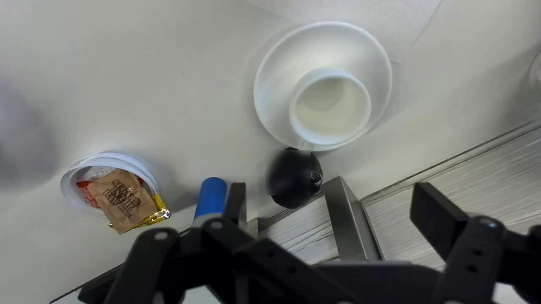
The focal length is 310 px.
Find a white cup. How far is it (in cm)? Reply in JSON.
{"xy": [329, 106], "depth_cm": 28.2}
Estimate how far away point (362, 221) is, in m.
0.33
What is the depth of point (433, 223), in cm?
13.9
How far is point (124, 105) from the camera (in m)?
0.29
